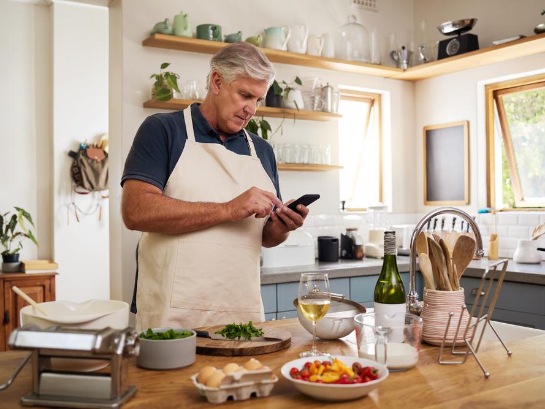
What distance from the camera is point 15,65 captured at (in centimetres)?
523

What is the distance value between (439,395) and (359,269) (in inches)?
105

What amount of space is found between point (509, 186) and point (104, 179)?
11.9ft

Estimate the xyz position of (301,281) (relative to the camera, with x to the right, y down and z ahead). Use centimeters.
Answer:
(7, 20, 147)

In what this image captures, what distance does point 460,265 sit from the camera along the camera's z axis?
5.28 ft

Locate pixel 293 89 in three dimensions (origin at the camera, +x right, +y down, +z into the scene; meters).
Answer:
(0.15, -0.83, 4.18)

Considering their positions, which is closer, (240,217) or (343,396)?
(343,396)

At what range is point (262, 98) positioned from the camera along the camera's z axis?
7.39ft

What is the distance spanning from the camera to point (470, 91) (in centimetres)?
468

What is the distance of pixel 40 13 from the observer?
17.5 ft

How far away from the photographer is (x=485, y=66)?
4.56 metres

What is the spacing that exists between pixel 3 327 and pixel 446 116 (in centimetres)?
409

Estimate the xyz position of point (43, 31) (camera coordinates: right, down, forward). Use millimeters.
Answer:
(-2148, -1624, 5372)

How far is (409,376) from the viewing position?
1.35 m

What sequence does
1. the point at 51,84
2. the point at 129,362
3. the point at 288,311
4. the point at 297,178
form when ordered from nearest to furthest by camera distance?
the point at 129,362
the point at 288,311
the point at 297,178
the point at 51,84

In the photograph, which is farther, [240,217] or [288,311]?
[288,311]

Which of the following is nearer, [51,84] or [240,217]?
[240,217]

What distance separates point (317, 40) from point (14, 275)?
122 inches

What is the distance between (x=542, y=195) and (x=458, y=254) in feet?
10.6

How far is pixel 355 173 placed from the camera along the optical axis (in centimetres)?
513

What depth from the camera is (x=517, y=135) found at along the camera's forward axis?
4.55 meters

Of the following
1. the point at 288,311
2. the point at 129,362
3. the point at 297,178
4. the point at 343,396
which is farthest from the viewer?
the point at 297,178

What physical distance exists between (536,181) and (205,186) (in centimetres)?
320
